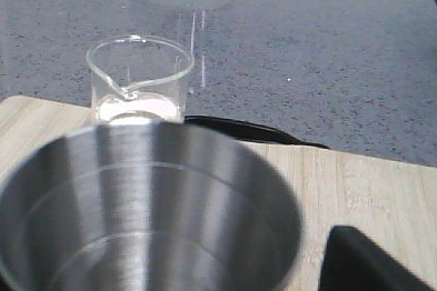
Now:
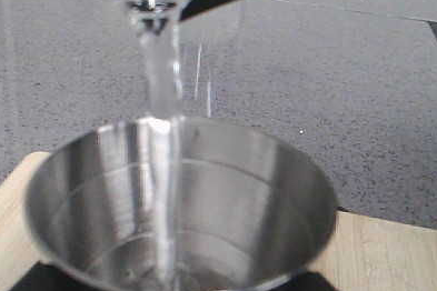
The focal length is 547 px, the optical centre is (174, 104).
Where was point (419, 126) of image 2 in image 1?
[410, 73]
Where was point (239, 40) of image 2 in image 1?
out of view
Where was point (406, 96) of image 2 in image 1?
[398, 46]
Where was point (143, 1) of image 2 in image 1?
moved
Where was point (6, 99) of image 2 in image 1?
out of view
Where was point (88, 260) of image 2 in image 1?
on the gripper
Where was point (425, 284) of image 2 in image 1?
[407, 215]
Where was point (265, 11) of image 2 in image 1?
out of view
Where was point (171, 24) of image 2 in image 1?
moved
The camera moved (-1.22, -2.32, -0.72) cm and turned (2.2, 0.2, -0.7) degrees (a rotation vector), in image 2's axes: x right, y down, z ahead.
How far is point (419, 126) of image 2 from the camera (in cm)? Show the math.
Match in image 1: (410, 73)
Lens distortion: small
Corrected for the turn = (410, 73) rotated by (-2.2, -0.2, 0.7) degrees = (408, 97)
Disparity in y = 97 - 126 = -29 px
Pixels from centre = 97 - 104 = -7 px
Depth = (focal length * move down - pixels from centre * move ahead) / disparity = (547 * (-2.32) - (-7) * (-0.72)) / (-29) = (-1269.04 - 5.04) / (-29) = -1274.08 / (-29) = 43.9 cm
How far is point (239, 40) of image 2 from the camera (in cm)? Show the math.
Match in image 1: out of view, so can't triangulate
Depth: about 59.4 cm
